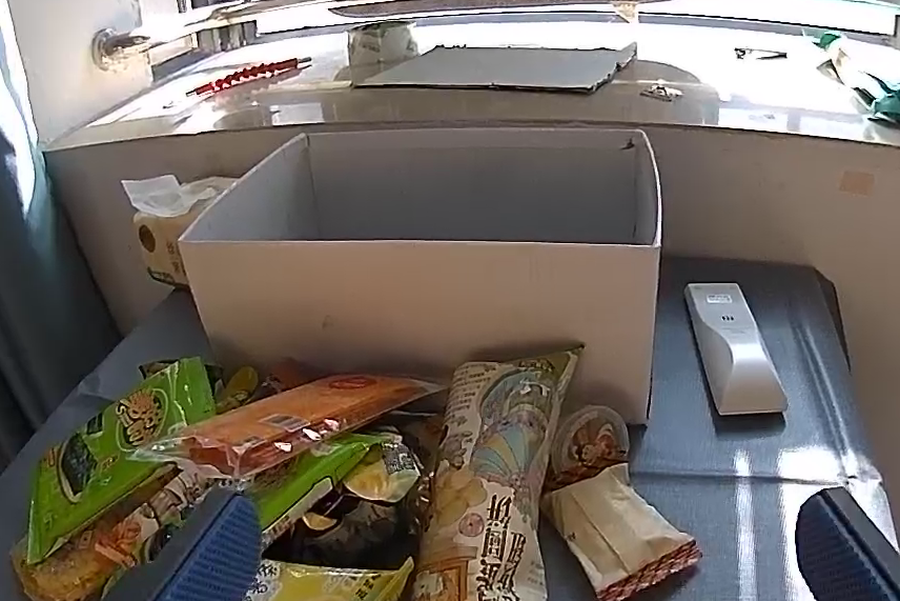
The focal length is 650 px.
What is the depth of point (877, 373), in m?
0.586
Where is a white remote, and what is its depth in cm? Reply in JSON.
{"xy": [741, 373], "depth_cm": 38.2}
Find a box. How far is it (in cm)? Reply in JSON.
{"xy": [379, 249], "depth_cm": 34.8}
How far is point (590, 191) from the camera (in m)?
0.522
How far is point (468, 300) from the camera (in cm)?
36.0
